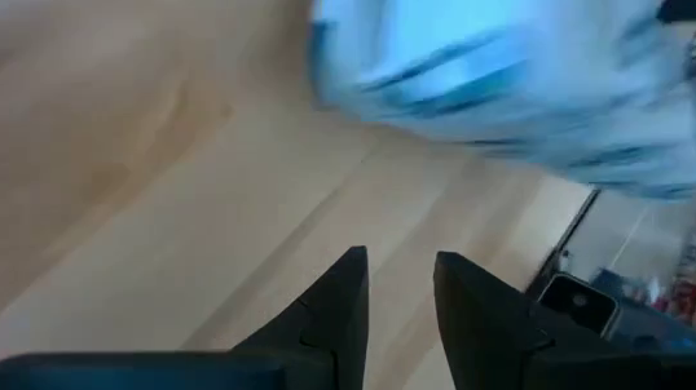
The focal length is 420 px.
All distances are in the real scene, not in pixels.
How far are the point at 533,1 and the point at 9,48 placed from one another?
12.3 cm

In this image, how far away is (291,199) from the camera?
0.468 ft

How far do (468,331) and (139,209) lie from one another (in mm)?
87

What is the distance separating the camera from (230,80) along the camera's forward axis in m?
0.116

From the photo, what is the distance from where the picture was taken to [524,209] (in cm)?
27.2

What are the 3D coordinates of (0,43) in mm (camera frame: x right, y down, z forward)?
(-68, -30, 84)

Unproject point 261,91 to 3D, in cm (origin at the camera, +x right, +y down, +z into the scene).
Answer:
(-2.5, -3.0, 12.3)

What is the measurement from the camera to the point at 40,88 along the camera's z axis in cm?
9.0

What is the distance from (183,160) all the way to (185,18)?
0.036m

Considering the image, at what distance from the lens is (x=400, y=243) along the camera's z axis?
0.627 feet

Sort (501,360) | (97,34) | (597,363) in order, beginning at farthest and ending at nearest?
1. (97,34)
2. (501,360)
3. (597,363)

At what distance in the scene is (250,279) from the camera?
141 mm

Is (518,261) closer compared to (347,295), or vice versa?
(347,295)

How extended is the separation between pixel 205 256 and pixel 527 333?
0.096 metres

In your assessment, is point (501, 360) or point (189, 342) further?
point (189, 342)

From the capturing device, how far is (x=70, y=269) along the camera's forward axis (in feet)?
0.342

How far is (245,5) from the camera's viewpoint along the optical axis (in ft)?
0.369

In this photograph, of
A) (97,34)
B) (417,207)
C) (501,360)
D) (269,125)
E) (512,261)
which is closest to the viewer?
(501,360)

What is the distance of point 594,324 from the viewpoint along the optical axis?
0.253 metres

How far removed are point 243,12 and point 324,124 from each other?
44mm

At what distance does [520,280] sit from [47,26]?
11.87 inches

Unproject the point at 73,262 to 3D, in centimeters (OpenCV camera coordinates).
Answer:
(-6.7, 1.7, 10.4)
